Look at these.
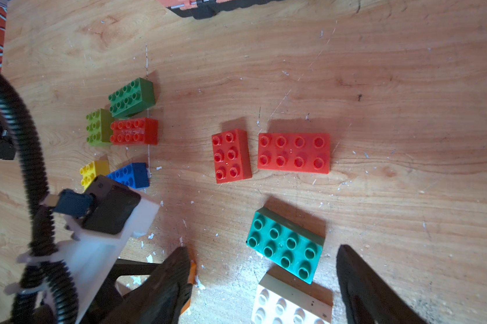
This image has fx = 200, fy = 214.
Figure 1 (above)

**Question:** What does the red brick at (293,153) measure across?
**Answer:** 3.2 centimeters

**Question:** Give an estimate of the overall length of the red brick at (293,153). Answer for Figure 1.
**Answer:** 6.3 centimeters

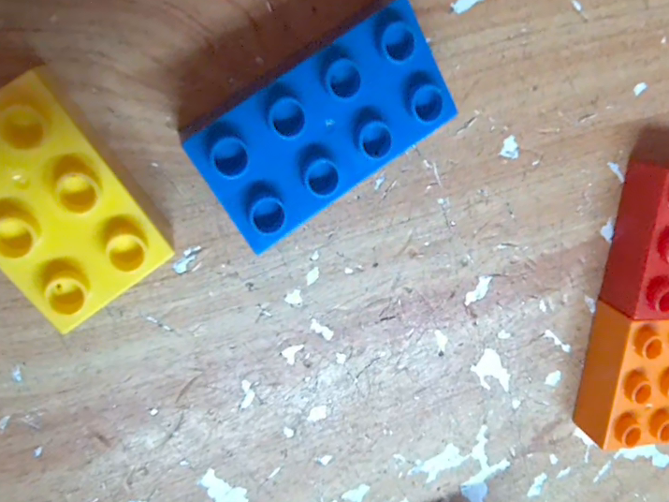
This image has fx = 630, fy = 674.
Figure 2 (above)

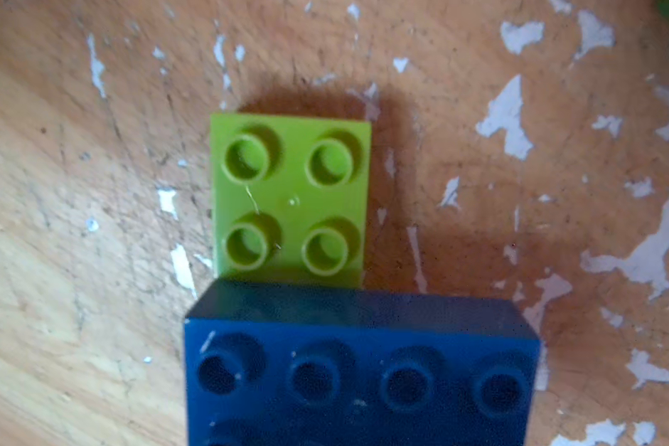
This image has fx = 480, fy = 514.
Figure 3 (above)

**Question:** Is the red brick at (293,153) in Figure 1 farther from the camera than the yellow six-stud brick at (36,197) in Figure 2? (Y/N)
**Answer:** Y

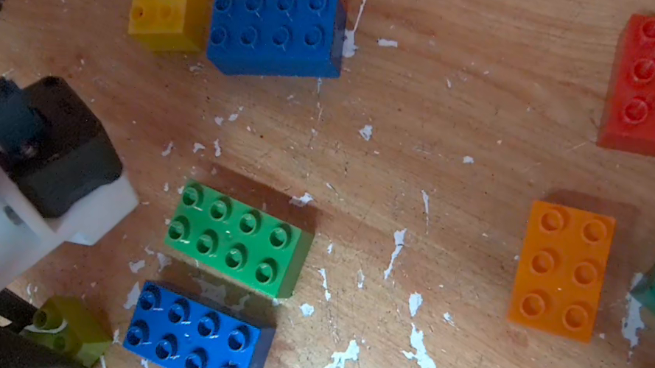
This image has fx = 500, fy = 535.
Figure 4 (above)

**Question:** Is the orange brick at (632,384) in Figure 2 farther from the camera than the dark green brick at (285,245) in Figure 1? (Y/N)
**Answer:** Y

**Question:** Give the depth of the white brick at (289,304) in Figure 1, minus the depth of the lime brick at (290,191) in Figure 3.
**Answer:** 6.3 centimeters

